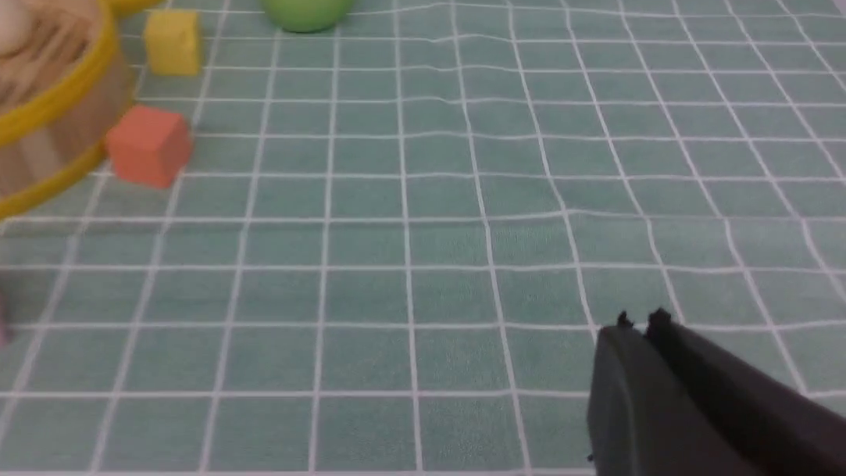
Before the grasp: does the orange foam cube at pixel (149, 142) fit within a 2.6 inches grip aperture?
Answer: yes
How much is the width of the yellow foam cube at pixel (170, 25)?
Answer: About 1.6 inches across.
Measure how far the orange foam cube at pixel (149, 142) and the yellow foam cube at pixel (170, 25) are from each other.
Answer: My estimate is 5.6 inches.
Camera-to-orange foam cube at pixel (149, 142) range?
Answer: It's 17.1 inches away.
